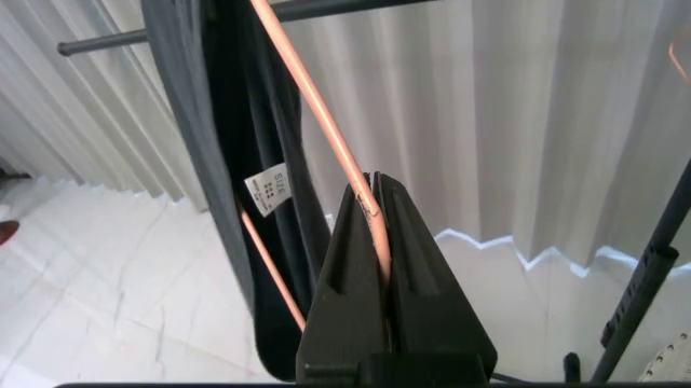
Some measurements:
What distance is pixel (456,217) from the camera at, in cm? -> Pixel (456,217) sits about 141.7 cm away.
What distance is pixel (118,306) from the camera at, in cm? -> Pixel (118,306) sits about 163.0 cm away.
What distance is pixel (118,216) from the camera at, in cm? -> Pixel (118,216) sits about 215.0 cm away.
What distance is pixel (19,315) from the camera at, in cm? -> Pixel (19,315) sits about 175.7 cm away.
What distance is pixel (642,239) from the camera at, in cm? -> Pixel (642,239) sits about 111.2 cm away.
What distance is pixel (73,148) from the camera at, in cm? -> Pixel (73,148) sits about 224.0 cm away.
